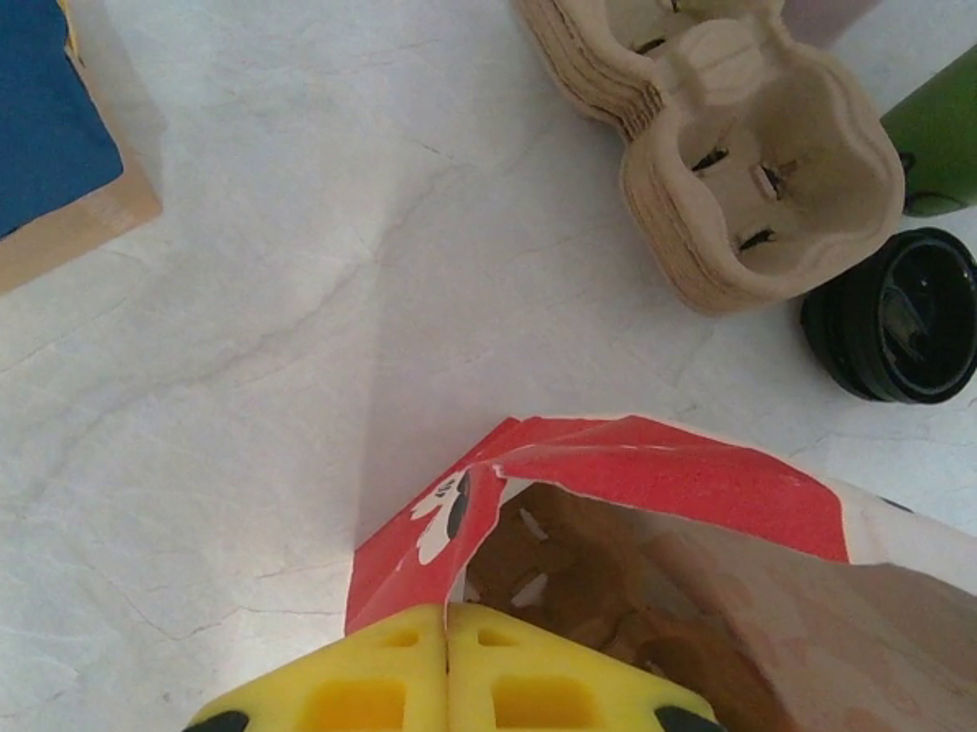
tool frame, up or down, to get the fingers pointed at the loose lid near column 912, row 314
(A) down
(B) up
A
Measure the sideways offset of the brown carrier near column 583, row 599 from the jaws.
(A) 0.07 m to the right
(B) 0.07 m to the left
A
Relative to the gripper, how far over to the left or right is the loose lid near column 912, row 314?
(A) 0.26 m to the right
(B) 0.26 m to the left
A
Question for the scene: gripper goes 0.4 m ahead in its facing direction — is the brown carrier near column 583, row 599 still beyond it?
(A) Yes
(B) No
B
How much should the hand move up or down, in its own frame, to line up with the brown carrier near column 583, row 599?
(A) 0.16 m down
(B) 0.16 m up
A
